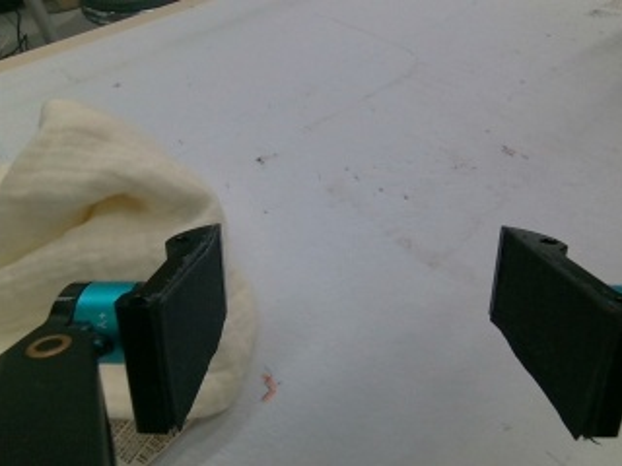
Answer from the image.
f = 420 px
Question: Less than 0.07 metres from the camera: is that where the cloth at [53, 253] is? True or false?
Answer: false

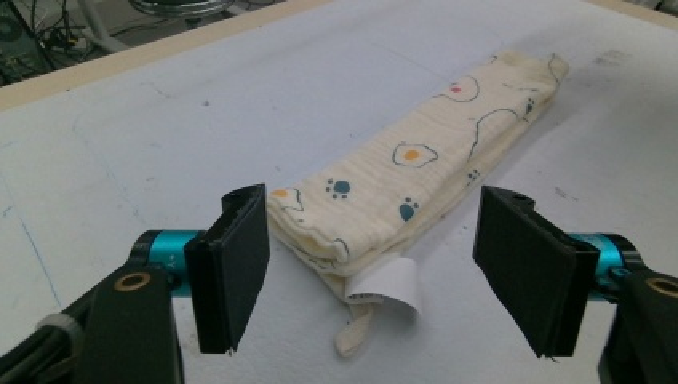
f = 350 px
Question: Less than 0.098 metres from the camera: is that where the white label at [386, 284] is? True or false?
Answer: false

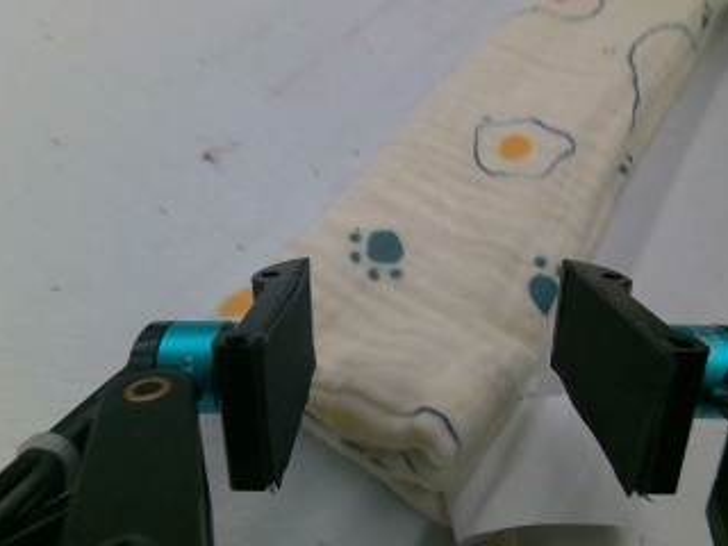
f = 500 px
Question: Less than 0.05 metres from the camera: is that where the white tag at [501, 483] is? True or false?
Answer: false

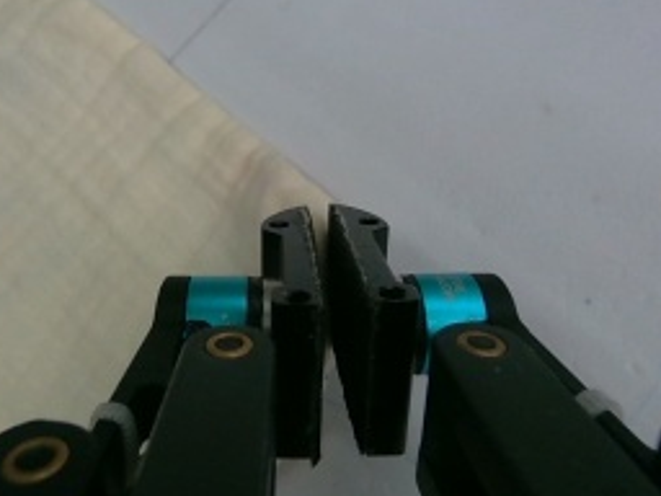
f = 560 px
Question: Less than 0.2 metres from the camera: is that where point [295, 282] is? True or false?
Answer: true

